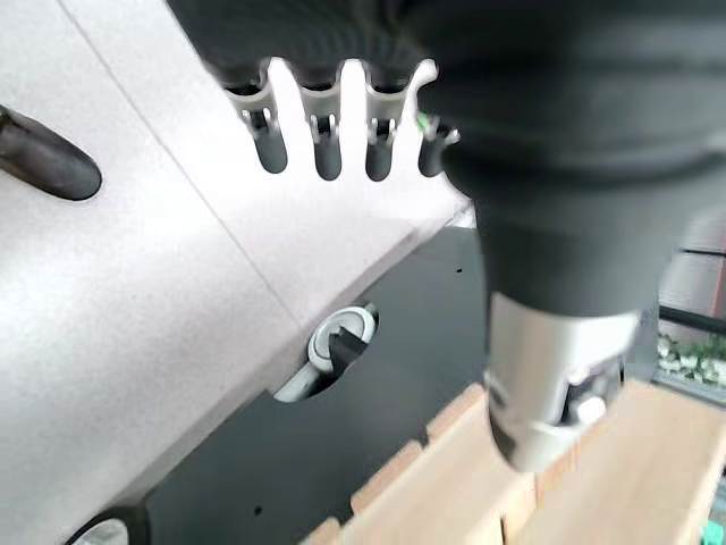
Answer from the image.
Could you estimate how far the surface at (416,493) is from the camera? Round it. 21 centimetres
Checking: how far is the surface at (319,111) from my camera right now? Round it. 15 centimetres
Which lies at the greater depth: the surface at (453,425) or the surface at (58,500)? The surface at (58,500)
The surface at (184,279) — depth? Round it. 55 centimetres
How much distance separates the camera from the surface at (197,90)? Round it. 52 centimetres
